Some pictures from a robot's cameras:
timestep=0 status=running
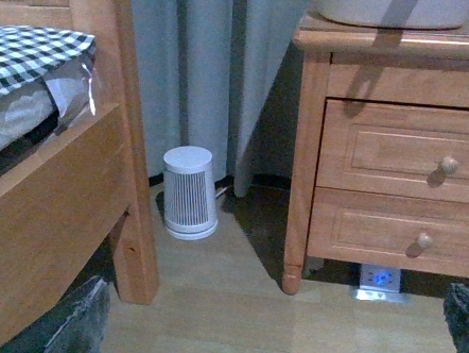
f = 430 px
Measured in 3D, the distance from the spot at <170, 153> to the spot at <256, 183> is 271 mm.
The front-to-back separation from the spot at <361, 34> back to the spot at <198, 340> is 161 mm.
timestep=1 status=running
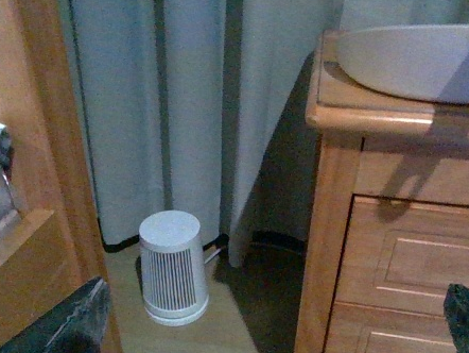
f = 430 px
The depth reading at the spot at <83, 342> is 82 mm.
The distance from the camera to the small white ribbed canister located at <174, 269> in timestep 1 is 765 mm.
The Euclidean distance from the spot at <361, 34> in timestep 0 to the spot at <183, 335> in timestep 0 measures 557 mm.
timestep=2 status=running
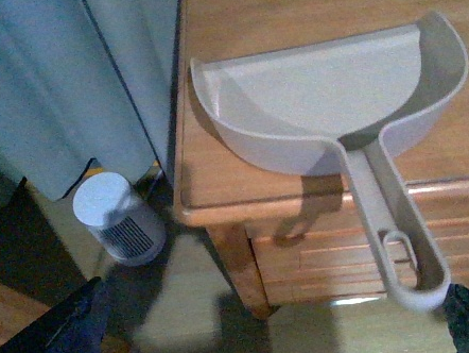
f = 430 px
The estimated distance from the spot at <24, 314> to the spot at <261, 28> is 406 mm.
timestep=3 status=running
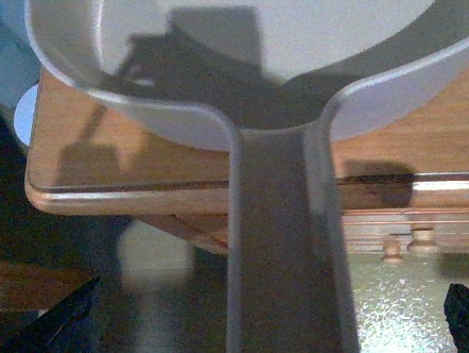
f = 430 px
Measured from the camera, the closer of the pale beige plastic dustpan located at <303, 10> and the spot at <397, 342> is the pale beige plastic dustpan located at <303, 10>.
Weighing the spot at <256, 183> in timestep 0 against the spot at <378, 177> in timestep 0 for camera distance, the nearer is the spot at <378, 177> in timestep 0.
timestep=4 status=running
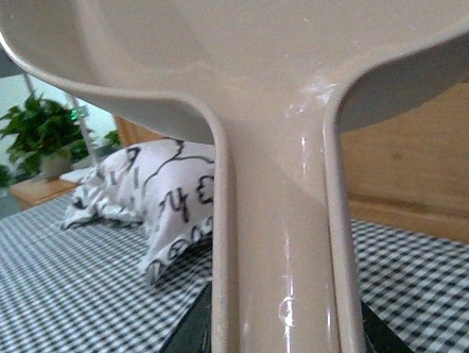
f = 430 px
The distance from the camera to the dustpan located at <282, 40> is 175 mm.
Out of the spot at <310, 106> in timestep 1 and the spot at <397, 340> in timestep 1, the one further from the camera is the spot at <397, 340> in timestep 1.
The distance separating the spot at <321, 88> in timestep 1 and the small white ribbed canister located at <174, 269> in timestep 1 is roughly 456 mm.
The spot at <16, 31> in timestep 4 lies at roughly 173 mm from the camera.
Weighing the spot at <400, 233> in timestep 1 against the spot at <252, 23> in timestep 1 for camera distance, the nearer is the spot at <400, 233> in timestep 1.
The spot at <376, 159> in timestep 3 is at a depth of 182 mm.
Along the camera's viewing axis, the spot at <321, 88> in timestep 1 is 450 mm out.
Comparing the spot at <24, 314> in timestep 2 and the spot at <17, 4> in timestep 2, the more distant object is the spot at <17, 4> in timestep 2.
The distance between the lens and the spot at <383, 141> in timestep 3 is 184 mm.
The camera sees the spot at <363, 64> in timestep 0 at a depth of 577 mm.
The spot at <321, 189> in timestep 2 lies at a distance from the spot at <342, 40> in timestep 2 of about 164 mm.
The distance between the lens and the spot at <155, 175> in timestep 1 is 904 mm.
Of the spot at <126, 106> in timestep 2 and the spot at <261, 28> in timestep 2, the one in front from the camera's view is the spot at <261, 28> in timestep 2.
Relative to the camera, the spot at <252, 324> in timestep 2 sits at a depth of 745 mm.
